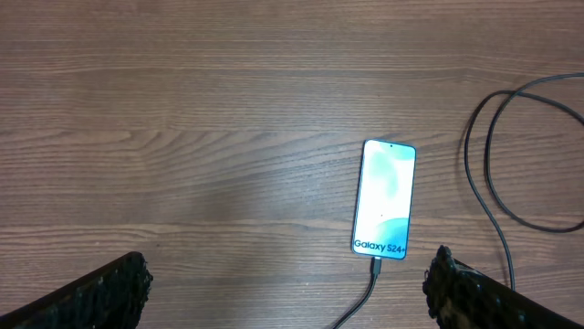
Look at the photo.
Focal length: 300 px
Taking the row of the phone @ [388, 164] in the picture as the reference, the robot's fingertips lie below it.
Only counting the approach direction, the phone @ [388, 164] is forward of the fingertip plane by 30 cm.
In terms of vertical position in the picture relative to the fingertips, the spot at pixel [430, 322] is further down.
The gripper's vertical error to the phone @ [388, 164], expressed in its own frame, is 11 cm down.
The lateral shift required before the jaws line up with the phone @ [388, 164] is 13 cm right.
